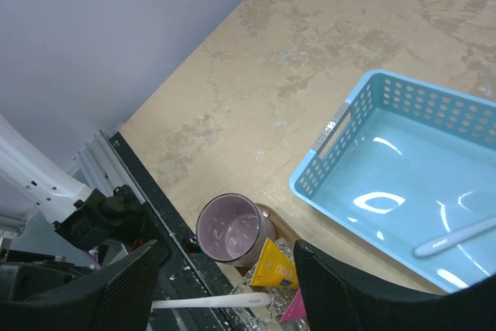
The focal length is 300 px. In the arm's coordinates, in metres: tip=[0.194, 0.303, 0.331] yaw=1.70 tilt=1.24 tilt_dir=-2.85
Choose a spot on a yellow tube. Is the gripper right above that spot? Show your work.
Yellow tube: at (274, 274)
Spot straight below the gripper: (325, 292)
Gap right in the image ≈ -0.028 m
Gap up in the image ≈ 0.008 m
Image right, in the arm's axes = (cos(yaw), sin(yaw)) = (cos(1.70), sin(1.70)) = (-0.129, 0.992)
Image up, in the arm's axes = (-sin(yaw), cos(yaw)) = (-0.992, -0.129)
Move = gap right × image right + gap up × image up = -0.028 × (-0.129, 0.992) + 0.008 × (-0.992, -0.129) = (-0.004, -0.029) m
New position = tip + move = (0.194, 0.303) + (-0.004, -0.029) = (0.190, 0.274) m
Distance to move = √((-0.004)² + (-0.029)²) = 0.029 m
Lined up (within 0.02 m)? 0.029 ≥ 0.02, so no
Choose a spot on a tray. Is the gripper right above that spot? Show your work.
Tray: at (410, 177)
Spot straight below the gripper: (325, 292)
Gap right in the image ≈ 0.137 m
Gap up in the image ≈ 0.143 m
Image right, in the arm's axes = (cos(yaw), sin(yaw)) = (cos(1.70), sin(1.70)) = (-0.129, 0.992)
Image up, in the arm's axes = (-sin(yaw), cos(yaw)) = (-0.992, -0.129)
Move = gap right × image right + gap up × image up = 0.137 × (-0.129, 0.992) + 0.143 × (-0.992, -0.129) = (-0.160, 0.117) m
New position = tip + move = (0.194, 0.303) + (-0.160, 0.117) = (0.034, 0.420) m
Distance to move = √((-0.160)² + 0.117²) = 0.198 m
Lined up (within 0.02 m)? 0.198 ≥ 0.02, so no
